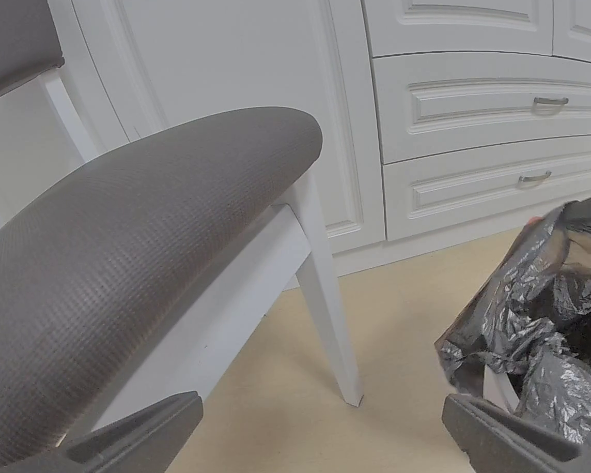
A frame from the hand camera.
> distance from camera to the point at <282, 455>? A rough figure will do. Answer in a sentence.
The point at <282, 455> appears at a camera distance of 35 cm.
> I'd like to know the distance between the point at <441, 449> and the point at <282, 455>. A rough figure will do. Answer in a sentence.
The segment joining the point at <441, 449> and the point at <282, 455> has a length of 25 cm.
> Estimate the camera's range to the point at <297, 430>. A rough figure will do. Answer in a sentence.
In this image, the depth of the point at <297, 430> is roughly 38 cm.
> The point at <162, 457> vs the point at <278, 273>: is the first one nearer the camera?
Yep.
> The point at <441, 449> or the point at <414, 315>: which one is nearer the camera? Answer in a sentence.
Of the point at <441, 449> and the point at <414, 315>, the one in front from the camera's view is the point at <441, 449>.
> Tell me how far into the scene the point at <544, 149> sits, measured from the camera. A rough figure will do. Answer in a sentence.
From where the picture was taken, the point at <544, 149> is about 45 cm away.
